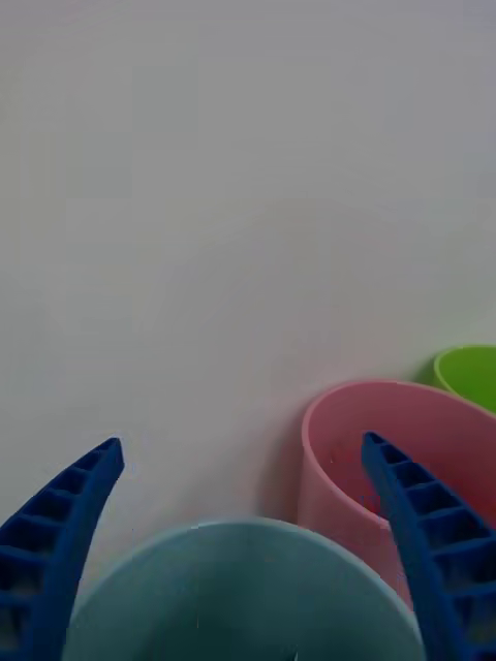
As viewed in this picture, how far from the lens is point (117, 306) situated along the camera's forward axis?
22.1 cm

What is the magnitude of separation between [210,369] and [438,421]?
22.1 centimetres

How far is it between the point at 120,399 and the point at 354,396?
0.206 m

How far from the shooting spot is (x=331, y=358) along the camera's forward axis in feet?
1.095

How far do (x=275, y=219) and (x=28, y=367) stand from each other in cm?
16.6

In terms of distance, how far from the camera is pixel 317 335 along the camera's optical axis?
316mm

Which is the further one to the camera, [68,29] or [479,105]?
[479,105]

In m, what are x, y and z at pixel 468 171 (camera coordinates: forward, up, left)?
(0.343, 0.137, -0.189)

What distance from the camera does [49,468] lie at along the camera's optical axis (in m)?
0.234

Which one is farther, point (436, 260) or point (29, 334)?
point (436, 260)

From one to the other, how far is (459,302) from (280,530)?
1.002ft

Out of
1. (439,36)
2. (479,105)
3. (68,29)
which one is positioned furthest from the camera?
(479,105)

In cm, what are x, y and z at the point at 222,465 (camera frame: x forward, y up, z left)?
(31.1, -10.2, 1.8)

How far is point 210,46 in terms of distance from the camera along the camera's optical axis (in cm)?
20.0

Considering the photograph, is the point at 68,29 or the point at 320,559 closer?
the point at 68,29

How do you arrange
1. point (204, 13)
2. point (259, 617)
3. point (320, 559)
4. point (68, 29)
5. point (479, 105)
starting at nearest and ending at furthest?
point (68, 29)
point (204, 13)
point (320, 559)
point (259, 617)
point (479, 105)

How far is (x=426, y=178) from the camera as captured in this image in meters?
0.318

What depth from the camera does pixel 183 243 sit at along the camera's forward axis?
0.752ft

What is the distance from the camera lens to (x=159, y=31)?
18.6cm

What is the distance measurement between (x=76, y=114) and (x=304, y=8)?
0.455 feet

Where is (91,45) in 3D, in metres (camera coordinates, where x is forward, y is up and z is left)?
(0.174, 0.124, 0.067)

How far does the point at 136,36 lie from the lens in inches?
7.16

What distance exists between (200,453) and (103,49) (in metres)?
0.245
